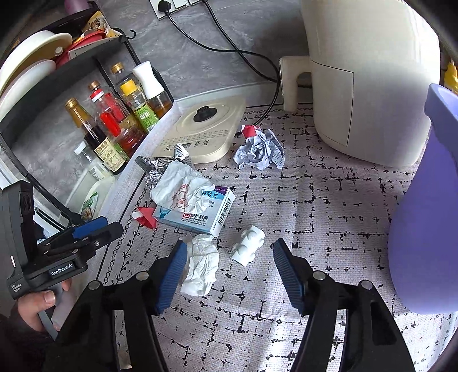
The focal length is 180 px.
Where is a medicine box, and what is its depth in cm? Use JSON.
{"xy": [197, 213], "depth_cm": 21.2}
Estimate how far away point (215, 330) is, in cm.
14.6
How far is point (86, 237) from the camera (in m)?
0.13
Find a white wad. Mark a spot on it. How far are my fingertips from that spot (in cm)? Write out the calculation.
Where the fingertips would meet: pixel (230, 244), depth ~ 12.9 cm
White wad: pixel (248, 244), depth ~ 17.3 cm
Forward = object depth - fingertip depth = 17.3 - 12.9 = 4.4 cm
Right of the fingertips ~ 1.8 cm
Down from the fingertips ~ 1.2 cm
Straight-line distance = sqrt(forward**2 + right**2 + down**2) = sqrt(4.4**2 + 1.8**2 + 1.2**2) = 4.9 cm
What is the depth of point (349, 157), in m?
0.22
